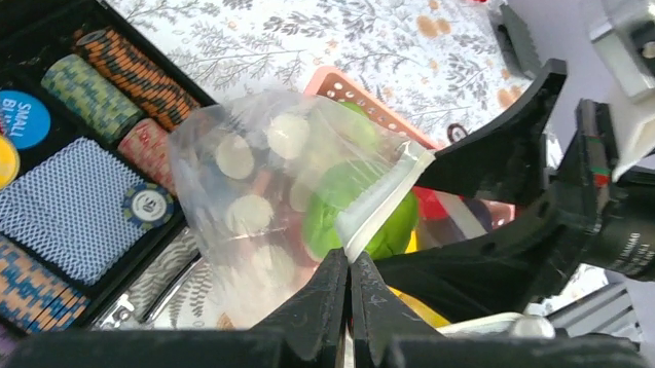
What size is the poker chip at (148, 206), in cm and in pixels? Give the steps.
Physical size ~ 4.0 cm
Opposite edges: (148, 183), (148, 229)
Apparent size = 229 - 183 = 46 px
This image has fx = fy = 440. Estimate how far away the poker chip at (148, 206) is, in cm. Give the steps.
Distance from the camera = focal length * physical size / apparent size = 440 * 4.0 / 46 = 38.3 cm
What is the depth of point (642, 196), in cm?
20.7
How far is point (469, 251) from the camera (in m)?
0.208
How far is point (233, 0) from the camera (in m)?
0.509
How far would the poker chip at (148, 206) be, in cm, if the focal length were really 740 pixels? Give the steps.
Distance from the camera = focal length * physical size / apparent size = 740 * 4.0 / 46 = 64.3 cm
